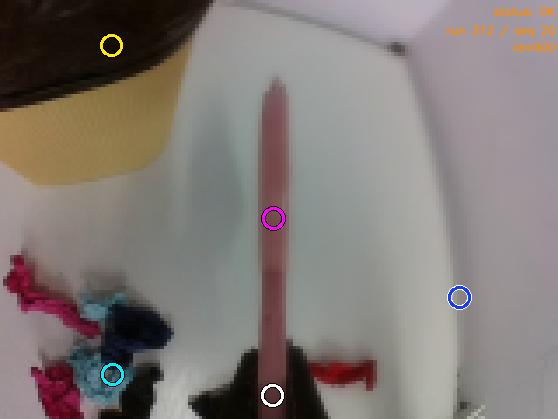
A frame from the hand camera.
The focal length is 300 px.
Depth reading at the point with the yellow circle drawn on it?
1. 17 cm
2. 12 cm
2
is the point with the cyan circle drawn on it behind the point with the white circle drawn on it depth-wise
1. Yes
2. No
1
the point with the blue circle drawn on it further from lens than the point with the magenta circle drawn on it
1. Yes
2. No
1
